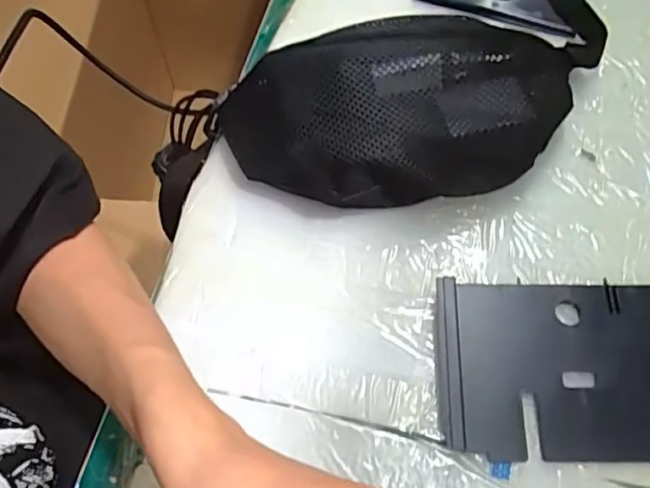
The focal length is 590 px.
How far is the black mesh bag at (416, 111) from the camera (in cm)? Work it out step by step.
Endpoints: (219, 108), (572, 106)
Real size ≈ 26.6 cm
Size in pixels = √((572 - 219)² + (108 - 106)²) = 353 px
Distance = focal length × real size / size in pixels = 590 × 26.6 / 353 = 44.5 cm
